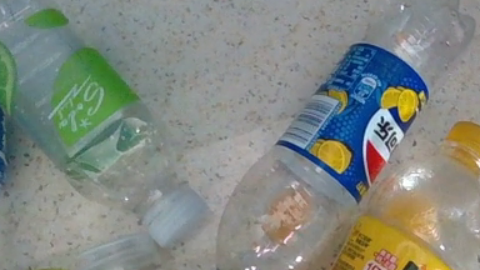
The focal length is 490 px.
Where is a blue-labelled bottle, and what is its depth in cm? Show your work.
Position in the image: (304, 190)
Endpoints: (290, 125), (367, 188)
Span in the image = sqrt((367 - 290)**2 + (188 - 125)**2) = 99 px
Physical span ~ 5.4 cm
Depth = focal length * physical span / span in the image = 490 * 5.4 / 99 = 26.7 cm
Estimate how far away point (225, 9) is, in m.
0.333
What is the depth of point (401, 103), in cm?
26.9
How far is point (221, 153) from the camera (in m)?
0.305
